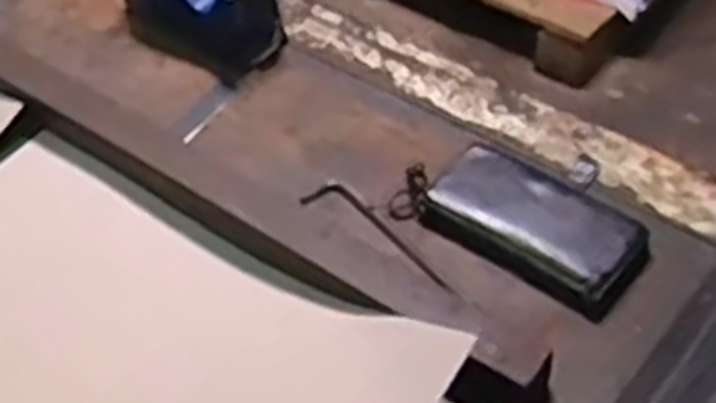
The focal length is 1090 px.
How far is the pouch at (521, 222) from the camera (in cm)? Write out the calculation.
Endpoints: (441, 174), (632, 282)
Real span ≈ 16.2 cm
Span in pixels = √((632 − 441)² + (282 − 174)²) = 219 px
Distance from the camera = focal length × real span / span in pixels = 1090 × 16.2 / 219 = 80.6 cm
